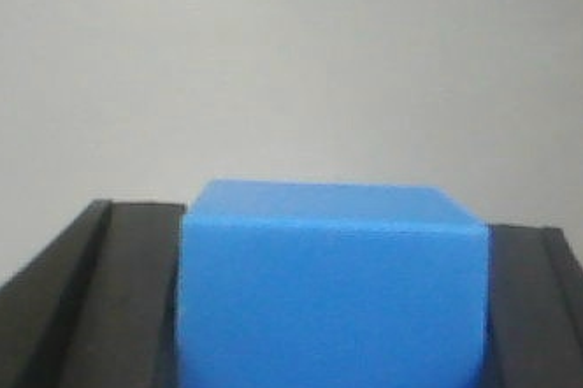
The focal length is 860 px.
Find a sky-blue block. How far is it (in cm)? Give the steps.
Location: (332, 301)
Endpoints: (179, 353), (480, 363)
Apparent size = √((480 − 179)² + (363 − 353)²) = 301 px
Physical size ≈ 3.4 cm
Distance from the camera = focal length × physical size ÷ apparent size = 860 × 3.4 ÷ 301 = 9.7 cm
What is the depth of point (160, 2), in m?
1.670
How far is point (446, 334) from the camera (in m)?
0.098
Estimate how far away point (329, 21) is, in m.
1.424
